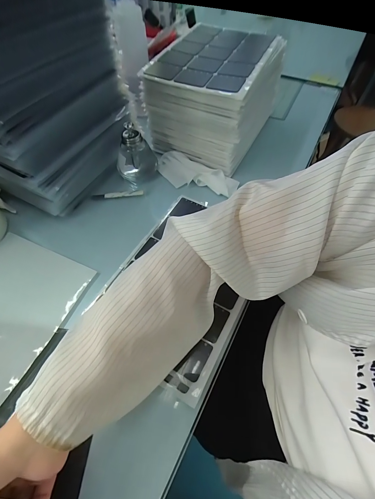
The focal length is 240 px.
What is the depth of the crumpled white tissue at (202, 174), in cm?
50.6
